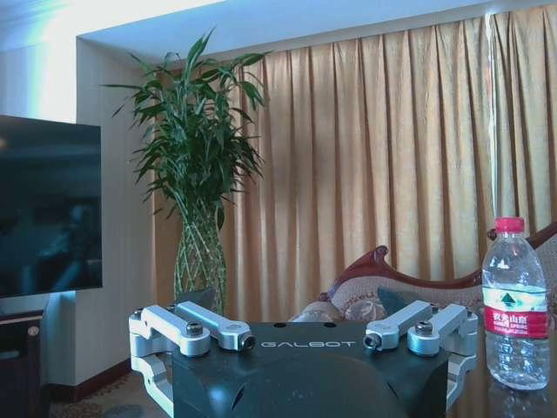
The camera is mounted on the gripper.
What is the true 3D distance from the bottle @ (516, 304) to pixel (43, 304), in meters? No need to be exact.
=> The distance is about 2.37m.
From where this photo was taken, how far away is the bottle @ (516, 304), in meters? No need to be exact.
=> Its depth is about 0.41m.
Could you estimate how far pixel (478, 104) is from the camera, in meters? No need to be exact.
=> That's 2.18m.
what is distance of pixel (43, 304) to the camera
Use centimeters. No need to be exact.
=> The depth is 202cm.
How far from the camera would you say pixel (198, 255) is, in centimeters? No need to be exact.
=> Roughly 190cm from the viewpoint.
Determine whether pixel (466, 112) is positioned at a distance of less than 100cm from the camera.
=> no
